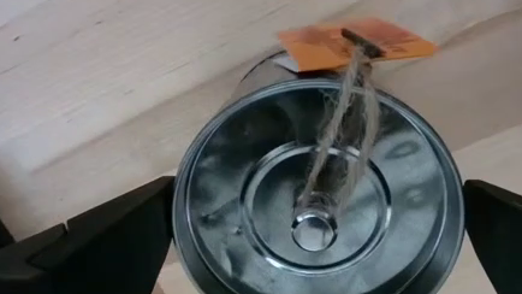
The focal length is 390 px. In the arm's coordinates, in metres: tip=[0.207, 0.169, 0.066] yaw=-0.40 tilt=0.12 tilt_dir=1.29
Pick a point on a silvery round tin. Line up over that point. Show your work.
Silvery round tin: pixel (312, 275)
Spot straight below the gripper: (318, 195)
Error right in the image ≈ -0.001 m
Error up in the image ≈ -0.020 m
Image right, in the arm's axes = (cos(yaw), sin(yaw)) = (cos(-0.40), sin(-0.40)) = (0.921, -0.389)
Image up, in the arm's axes = (-sin(yaw), cos(yaw)) = (0.389, 0.921)
Move = error right × image right + error up × image up = -0.001 × (0.921, -0.389) + (-0.020) × (0.389, 0.921) = (-0.009, -0.018) m
Target = tip + move = (0.207, 0.169) + (-0.009, -0.018) = (0.198, 0.151) m
Distance to move = √((-0.009)² + (-0.018)²) = 0.02012 m
Already lined up (within 0.02 m)? 0.02012 ≥ 0.02, so no
